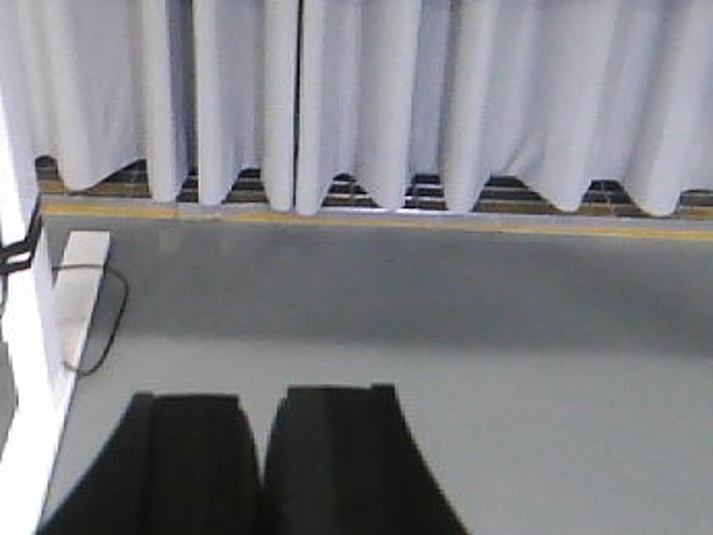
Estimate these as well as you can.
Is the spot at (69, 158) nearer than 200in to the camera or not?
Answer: Yes.
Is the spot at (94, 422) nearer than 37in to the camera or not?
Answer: No.
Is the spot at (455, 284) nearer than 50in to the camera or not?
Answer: No.
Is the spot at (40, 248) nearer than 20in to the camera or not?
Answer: No.
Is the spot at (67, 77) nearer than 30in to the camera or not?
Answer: No.
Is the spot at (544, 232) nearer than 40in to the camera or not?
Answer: No.
